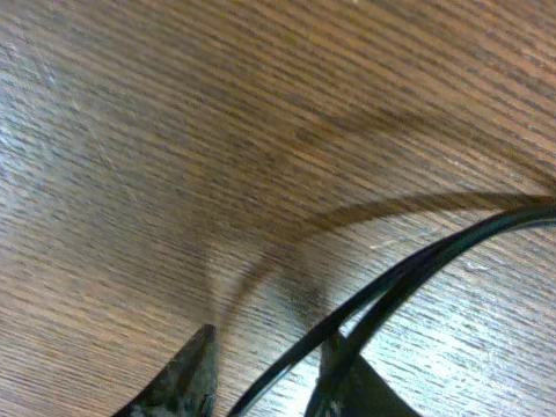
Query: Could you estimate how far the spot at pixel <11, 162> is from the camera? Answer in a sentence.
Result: The camera depth at the spot at pixel <11, 162> is 9.0 cm.
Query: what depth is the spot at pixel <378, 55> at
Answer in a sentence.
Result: The range from the camera to the spot at pixel <378, 55> is 8.3 cm.
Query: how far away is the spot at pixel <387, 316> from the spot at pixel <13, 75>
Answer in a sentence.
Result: The straight-line distance between the spot at pixel <13, 75> and the spot at pixel <387, 316> is 10.8 cm.
